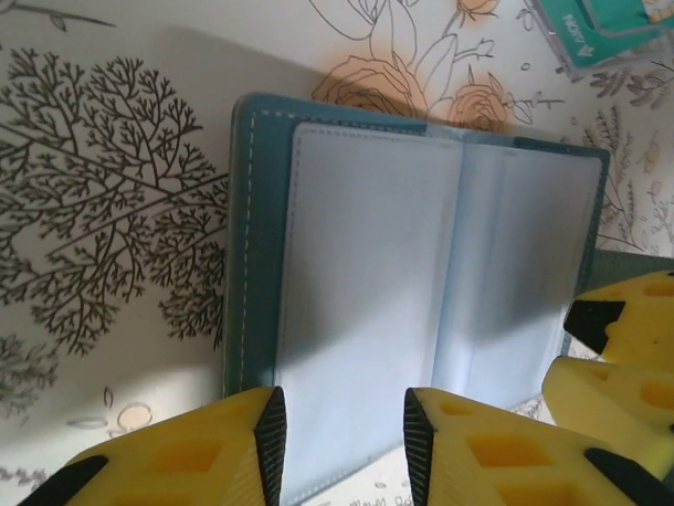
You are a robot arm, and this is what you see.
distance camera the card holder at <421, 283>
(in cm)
12.3 centimeters
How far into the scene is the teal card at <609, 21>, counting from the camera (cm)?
13.0 centimeters
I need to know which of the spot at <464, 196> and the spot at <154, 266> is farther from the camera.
the spot at <464, 196>
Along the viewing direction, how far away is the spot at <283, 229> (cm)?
9.1 centimeters
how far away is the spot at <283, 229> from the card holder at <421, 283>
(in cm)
5.0 centimeters
